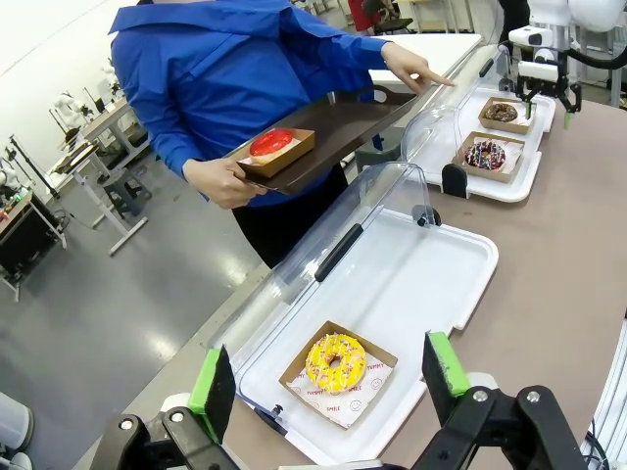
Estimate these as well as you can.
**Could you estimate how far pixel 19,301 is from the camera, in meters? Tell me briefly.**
In this image, the depth of pixel 19,301 is roughly 3.064 meters.

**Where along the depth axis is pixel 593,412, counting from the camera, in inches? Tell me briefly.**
The distance between the lens and pixel 593,412 is 13.2 inches.

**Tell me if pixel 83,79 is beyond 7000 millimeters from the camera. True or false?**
False.

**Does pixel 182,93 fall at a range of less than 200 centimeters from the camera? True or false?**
True.

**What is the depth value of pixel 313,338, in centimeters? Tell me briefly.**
The camera is separated from pixel 313,338 by 55.8 centimeters.

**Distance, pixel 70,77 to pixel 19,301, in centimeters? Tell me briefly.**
Pixel 19,301 lies at a distance from pixel 70,77 of about 323.4 centimeters.

